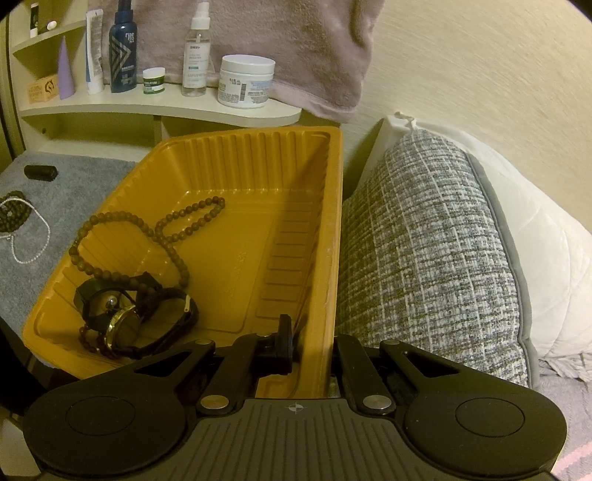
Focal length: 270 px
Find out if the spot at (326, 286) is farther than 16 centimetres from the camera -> no
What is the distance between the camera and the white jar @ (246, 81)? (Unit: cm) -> The camera is 25.1 centimetres from the white jar @ (246, 81).
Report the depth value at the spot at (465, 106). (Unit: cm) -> Approximately 31.3 centimetres.
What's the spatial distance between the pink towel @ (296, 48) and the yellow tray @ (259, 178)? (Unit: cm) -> That's roughly 17.1 centimetres.
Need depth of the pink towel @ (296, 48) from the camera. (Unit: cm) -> 26.3 centimetres or so.
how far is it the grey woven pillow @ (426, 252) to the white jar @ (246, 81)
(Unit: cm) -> Straight line: 24.4 centimetres.
